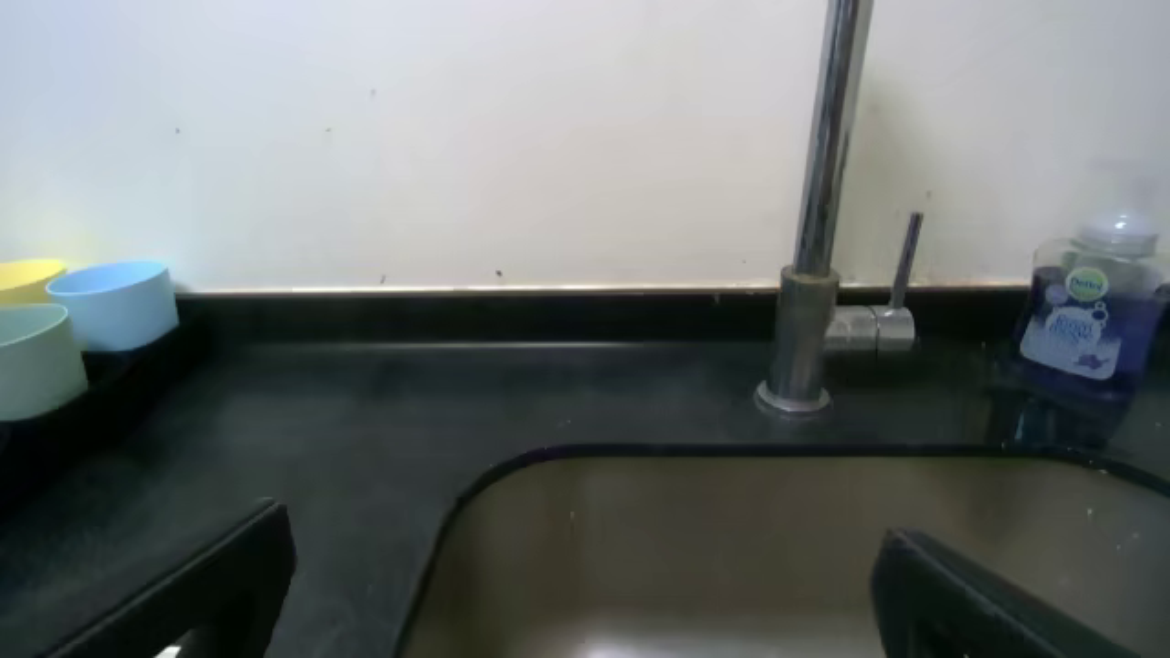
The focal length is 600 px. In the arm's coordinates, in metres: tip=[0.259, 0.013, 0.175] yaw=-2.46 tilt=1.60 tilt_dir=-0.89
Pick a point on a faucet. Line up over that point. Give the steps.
Faucet: at (825, 201)
Going straight down, the gripper lands: below the image
Offset right in the image ≈ 0.138 m
Offset up in the image ≈ 0.283 m
Image right, in the arm's axes = (cos(yaw), sin(yaw)) = (cos(-2.46), sin(-2.46)) = (-0.777, -0.630)
Image up, in the arm's axes = (-sin(yaw), cos(yaw)) = (0.630, -0.777)
Move = offset right * image right + offset up * image up = 0.138 * (-0.777, -0.630) + 0.283 * (0.630, -0.777) = (0.071, -0.307) m
New position = tip + move = (0.259, 0.013) + (0.071, -0.307) = (0.330, -0.294) m
Length of the move = sqrt(0.071^2 + (-0.307)^2) = 0.315 m
Lined up before moving (within 0.02 m)? 0.315 >= 0.02, so no
